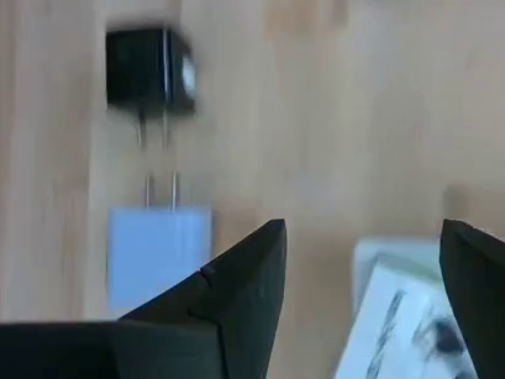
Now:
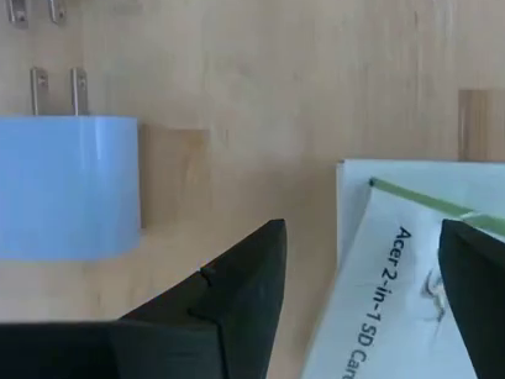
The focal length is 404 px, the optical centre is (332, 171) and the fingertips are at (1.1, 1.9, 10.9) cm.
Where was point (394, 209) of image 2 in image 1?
[394, 275]
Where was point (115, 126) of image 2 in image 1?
[198, 215]
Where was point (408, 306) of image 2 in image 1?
[403, 350]
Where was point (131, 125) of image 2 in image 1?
[207, 214]
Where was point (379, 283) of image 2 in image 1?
[381, 333]
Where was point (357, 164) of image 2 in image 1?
[367, 243]
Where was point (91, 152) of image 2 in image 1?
[186, 235]
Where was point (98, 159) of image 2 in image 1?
[189, 240]
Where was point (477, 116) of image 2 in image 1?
[457, 207]
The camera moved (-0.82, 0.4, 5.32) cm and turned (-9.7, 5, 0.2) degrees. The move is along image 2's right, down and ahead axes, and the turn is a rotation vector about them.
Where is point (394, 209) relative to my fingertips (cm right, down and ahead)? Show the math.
In image 1: (394, 275)
Lens distortion: small
Without the rotation = (394, 275) rotated by (9.7, -5, -0.2) degrees = (357, 204)
Shift in x = 357 - 394 = -37 px
Pixels from centre = 357 - 332 = 25 px
Depth = (focal length × move right - pixels from centre × move ahead) / shift = (404 × (-0.82) - 25 × 5.32) / (-37) = (-331.28 - 133) / (-37) = -464.28 / (-37) = 12.5 cm
Right of the camera = (x - centre x) × depth / focal length = (394 - 332) × 12.5 / 404 = 1.9 cm
Down from the camera = (y - centre y) × depth / focal length = (209 - 171) × 12.5 / 404 = 1.2 cm
Offset = (right, down, depth) - fingertips = (1.9, 1.2, 12.5) - (1.1, 1.9, 10.9) = (0.8, -0.7, 1.6) cm
Between the fingers? no
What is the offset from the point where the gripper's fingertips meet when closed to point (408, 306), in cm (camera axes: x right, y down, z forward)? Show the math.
In image 1: (403, 350)
Lens distortion: small
Without the rotation = (403, 350) rotated by (9.7, -5, -0.2) degrees = (365, 272)
Shift in x = 365 - 408 = -43 px
Pixels from centre = 365 - 332 = 33 px
Depth = (focal length × move right - pixels from centre × move ahead) / shift = (404 × (-0.82) - 33 × 5.32) / (-43) = (-331.28 - 175.56) / (-43) = -506.84 / (-43) = 11.8 cm
Right of the camera = (x - centre x) × depth / focal length = (408 - 332) × 11.8 / 404 = 2.2 cm
Down from the camera = (y - centre y) × depth / focal length = (306 - 171) × 11.8 / 404 = 3.9 cm
Offset = (right, down, depth) - fingertips = (2.2, 3.9, 11.8) - (1.1, 1.9, 10.9) = (1.1, 2.0, 0.9) cm
Between the fingers? no
